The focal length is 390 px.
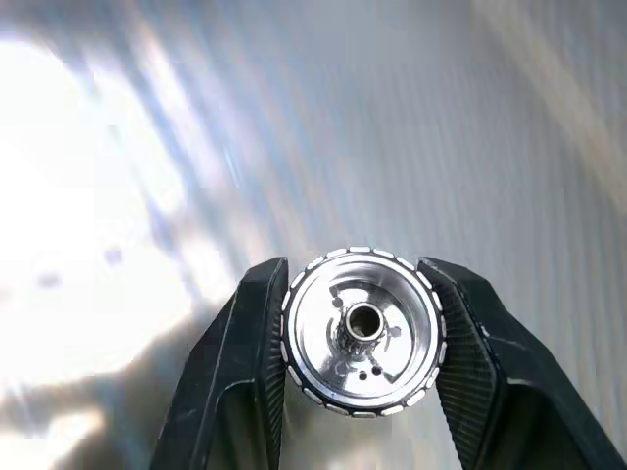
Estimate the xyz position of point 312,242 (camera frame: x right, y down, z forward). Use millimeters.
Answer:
(1, 2, 135)

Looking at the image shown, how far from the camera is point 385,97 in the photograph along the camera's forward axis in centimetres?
17.6

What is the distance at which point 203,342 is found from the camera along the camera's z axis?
70 mm

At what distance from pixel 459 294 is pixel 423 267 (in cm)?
2.0

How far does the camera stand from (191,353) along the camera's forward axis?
0.222 feet

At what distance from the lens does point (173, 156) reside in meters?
0.129

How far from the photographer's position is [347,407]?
0.253ft

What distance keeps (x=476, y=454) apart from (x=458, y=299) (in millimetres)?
28

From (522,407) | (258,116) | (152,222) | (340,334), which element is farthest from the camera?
(258,116)

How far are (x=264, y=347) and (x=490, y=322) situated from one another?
0.042m

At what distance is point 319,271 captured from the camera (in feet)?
0.291

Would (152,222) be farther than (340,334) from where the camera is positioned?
Yes

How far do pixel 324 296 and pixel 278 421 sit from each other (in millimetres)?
28

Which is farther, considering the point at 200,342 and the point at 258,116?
the point at 258,116

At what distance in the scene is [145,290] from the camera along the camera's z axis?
11.4cm

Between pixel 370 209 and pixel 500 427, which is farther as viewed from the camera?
pixel 370 209

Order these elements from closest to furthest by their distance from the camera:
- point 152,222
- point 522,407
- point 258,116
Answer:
point 522,407
point 152,222
point 258,116

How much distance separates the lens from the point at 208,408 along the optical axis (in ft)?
0.188

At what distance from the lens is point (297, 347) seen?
8.2 centimetres

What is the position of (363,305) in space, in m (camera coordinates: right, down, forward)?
(0.011, 0.014, 0.079)

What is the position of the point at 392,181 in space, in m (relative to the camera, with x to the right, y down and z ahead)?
(0.034, -0.023, 0.159)

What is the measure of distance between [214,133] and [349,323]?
3.51 inches

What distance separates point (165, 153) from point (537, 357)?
0.385 feet
